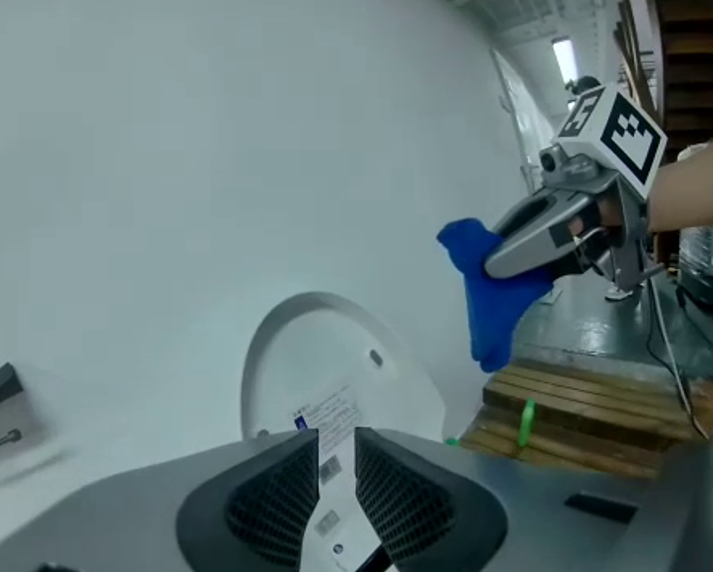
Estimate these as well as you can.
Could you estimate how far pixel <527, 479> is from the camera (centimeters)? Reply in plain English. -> Looks like 4.9 cm.
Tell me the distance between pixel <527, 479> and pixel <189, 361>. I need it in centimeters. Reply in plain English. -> Approximately 44.2 cm.
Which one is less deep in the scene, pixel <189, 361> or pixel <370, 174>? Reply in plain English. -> Going with pixel <189, 361>.
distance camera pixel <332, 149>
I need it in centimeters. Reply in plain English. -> Roughly 53.5 cm from the viewpoint.
